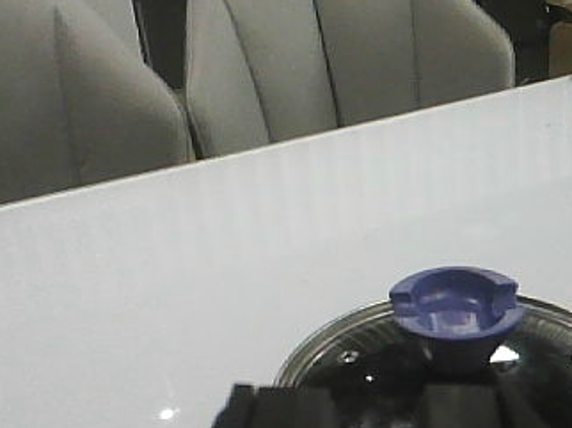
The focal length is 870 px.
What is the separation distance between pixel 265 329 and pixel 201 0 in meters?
0.70

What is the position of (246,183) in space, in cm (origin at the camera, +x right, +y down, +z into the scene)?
(-3.9, -3.0, 87.5)

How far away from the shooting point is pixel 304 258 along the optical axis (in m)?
0.72

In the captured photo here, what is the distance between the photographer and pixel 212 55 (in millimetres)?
1171

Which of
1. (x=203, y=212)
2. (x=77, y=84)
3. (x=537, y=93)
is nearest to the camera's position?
(x=203, y=212)

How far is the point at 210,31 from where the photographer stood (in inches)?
46.65

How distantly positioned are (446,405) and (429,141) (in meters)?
0.84

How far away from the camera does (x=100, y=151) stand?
1139mm

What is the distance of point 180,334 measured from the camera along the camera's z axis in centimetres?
63.1

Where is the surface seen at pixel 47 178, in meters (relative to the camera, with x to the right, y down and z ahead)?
(-0.305, -0.045, 1.159)

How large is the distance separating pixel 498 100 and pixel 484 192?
0.27 m

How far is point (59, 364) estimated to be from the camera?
0.61 metres

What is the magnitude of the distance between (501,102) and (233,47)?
0.39m

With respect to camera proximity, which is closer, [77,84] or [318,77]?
[77,84]

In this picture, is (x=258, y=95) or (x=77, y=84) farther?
(x=258, y=95)

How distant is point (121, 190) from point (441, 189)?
0.32 metres

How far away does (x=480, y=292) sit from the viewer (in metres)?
0.38

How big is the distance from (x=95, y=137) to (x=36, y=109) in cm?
8.0

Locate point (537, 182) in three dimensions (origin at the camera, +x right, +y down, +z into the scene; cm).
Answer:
(23.6, -3.0, 80.5)

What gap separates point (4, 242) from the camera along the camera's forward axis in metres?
0.81

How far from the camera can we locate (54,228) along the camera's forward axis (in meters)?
0.83

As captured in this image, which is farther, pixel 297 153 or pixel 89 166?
pixel 89 166

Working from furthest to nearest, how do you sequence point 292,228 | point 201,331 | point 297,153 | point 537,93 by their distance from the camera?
point 537,93 → point 297,153 → point 292,228 → point 201,331
